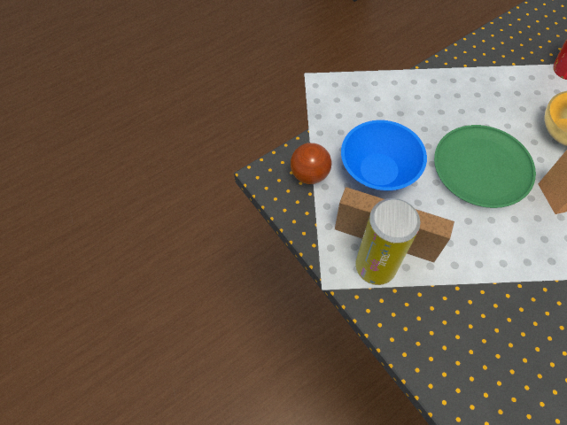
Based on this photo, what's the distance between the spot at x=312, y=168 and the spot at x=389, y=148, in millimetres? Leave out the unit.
131
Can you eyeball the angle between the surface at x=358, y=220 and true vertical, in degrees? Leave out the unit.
0
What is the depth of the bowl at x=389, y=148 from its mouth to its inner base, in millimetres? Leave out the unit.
38
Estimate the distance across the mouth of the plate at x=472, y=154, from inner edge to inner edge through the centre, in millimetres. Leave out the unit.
133
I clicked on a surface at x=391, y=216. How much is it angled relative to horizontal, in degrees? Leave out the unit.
0
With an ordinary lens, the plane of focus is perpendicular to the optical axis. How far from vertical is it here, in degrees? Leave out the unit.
61
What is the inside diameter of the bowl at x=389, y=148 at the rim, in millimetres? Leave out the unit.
106
